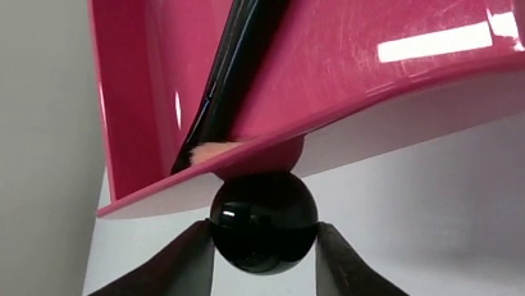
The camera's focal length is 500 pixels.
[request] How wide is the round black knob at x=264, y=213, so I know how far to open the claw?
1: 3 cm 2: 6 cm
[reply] 1
